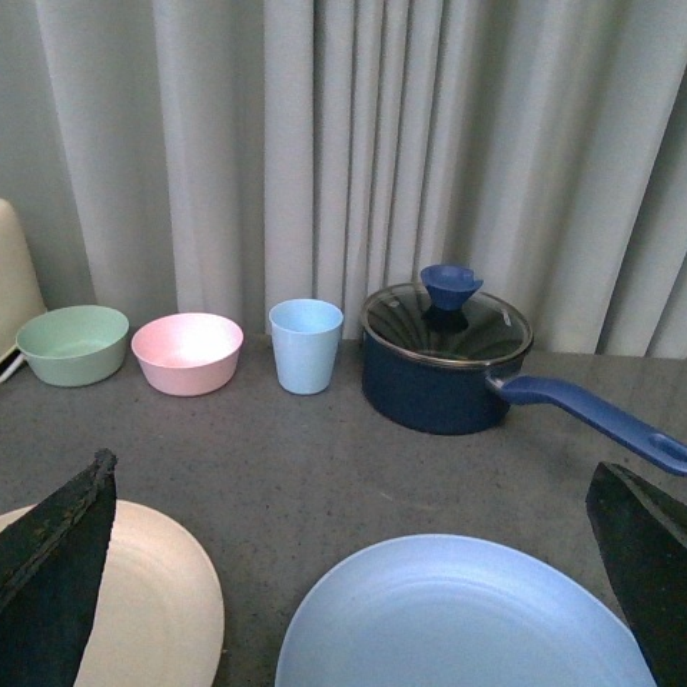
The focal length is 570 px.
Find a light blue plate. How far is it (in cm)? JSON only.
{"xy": [422, 608], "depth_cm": 37.7}
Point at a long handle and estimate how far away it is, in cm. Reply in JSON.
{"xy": [524, 390], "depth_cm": 49.4}
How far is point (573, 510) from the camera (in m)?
0.465
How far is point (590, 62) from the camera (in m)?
0.538
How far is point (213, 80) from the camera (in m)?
0.556
